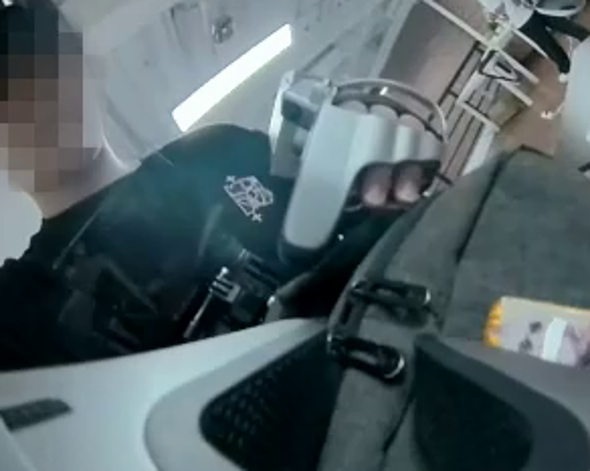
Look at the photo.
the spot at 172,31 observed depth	1.99 m.
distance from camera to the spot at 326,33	3.39 m.
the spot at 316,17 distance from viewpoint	3.29 m.
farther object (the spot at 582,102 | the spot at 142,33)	The spot at 142,33.
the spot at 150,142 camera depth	2.73 m.
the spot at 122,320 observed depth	0.24 m.
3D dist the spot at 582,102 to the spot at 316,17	3.64 m.
